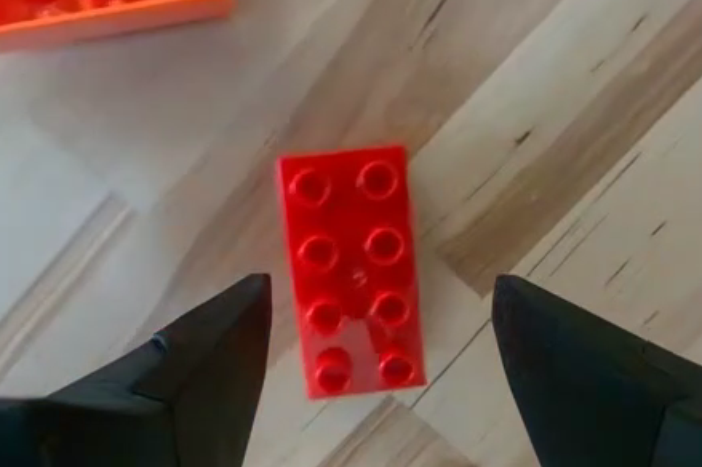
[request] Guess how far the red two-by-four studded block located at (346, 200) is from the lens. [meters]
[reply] 0.124
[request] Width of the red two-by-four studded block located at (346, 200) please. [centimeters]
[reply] 3.0
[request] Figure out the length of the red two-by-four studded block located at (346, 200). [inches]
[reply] 2.4
